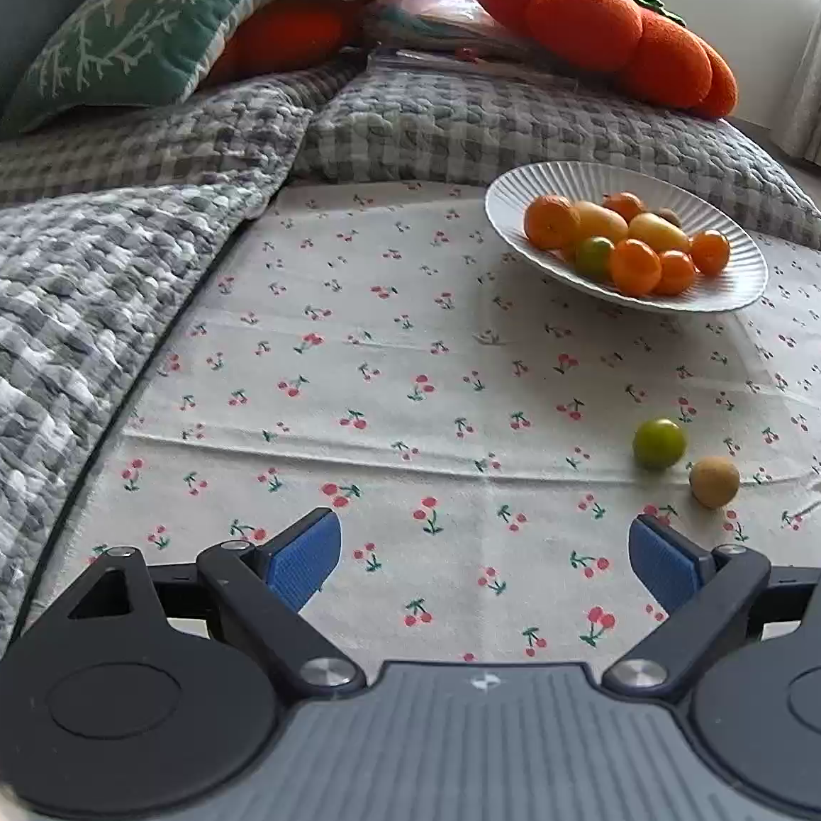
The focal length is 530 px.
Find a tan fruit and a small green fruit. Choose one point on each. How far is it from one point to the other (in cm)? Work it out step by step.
Tan fruit: pixel (714, 481), depth ≈ 23.9 cm
Small green fruit: pixel (658, 444), depth ≈ 25.1 cm
Difference in the image plane ≈ 3.1 cm
Depth difference = 25.1 - 23.9 = 1.2 cm
Straight-line distance = √(difference in the image plane² + depth difference²) = √(3.1² + 1.2²) = 3.3 cm
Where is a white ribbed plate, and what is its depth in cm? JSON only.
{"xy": [742, 285], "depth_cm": 33.2}
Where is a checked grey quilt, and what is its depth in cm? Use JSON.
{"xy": [76, 310], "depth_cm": 22.9}
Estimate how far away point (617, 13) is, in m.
0.44
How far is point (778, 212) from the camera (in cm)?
46.6
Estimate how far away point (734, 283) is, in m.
0.34
